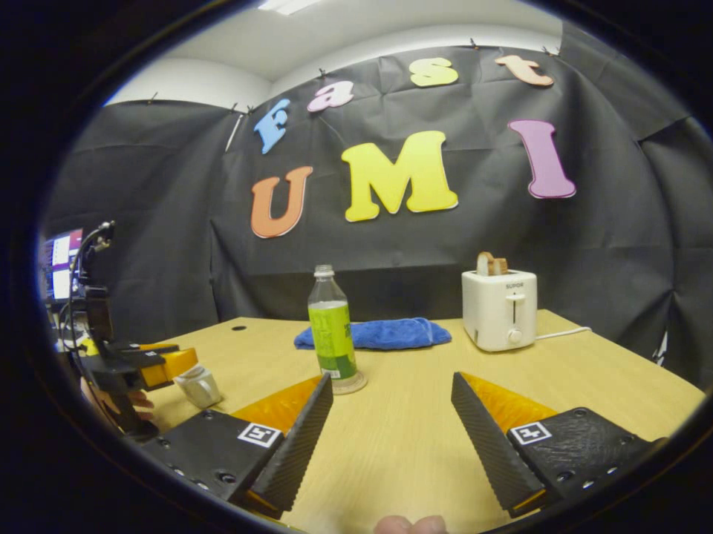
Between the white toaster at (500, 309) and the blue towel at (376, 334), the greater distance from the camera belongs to the blue towel.
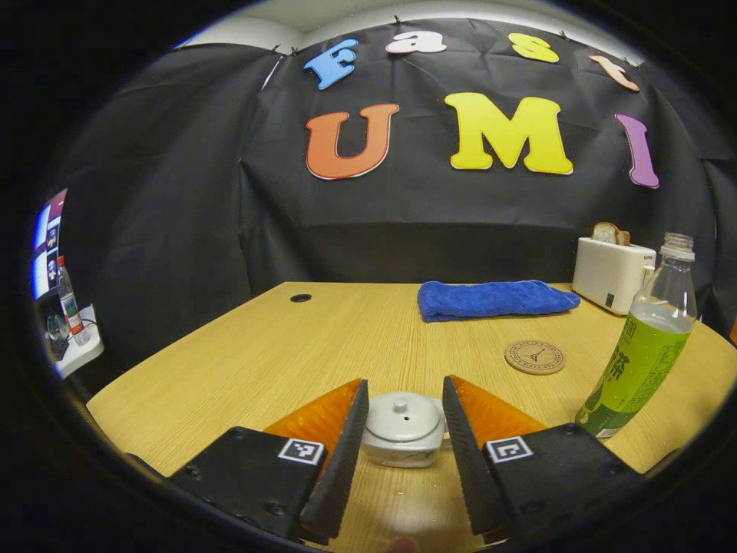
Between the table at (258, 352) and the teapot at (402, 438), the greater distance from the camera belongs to the table.
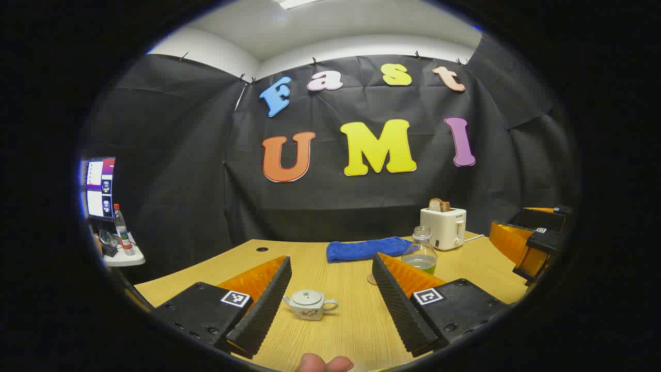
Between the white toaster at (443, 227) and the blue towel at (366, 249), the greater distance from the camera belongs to the blue towel.
